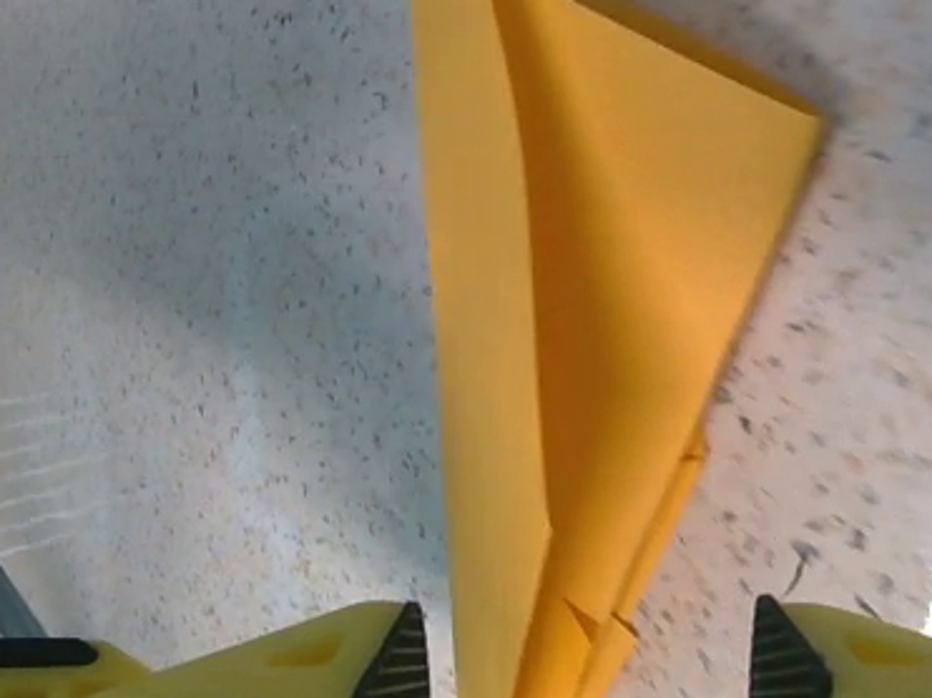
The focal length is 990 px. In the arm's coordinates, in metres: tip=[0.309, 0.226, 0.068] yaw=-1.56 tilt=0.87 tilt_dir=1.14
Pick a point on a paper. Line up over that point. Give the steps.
Paper: pixel (614, 169)
Where the gripper would land: (919, 497)
Error right in the image ≈ -0.046 m
Error up in the image ≈ 0.045 m
Image right, in the arm's axes = (cos(yaw), sin(yaw)) = (cos(-1.56), sin(-1.56)) = (0.011, -1.000)
Image up, in the arm's axes = (-sin(yaw), cos(yaw)) = (1.000, 0.011)
Move = error right × image right + error up × image up = -0.046 × (0.011, -1.000) + 0.045 × (1.000, 0.011) = (0.044, 0.046) m
New position = tip + move = (0.309, 0.226) + (0.044, 0.046) = (0.353, 0.272) m
Length of the move = √(0.044² + 0.046²) = 0.064 m
Lined up to begin with (within 0.02 m)? 0.064 ≥ 0.02, so no
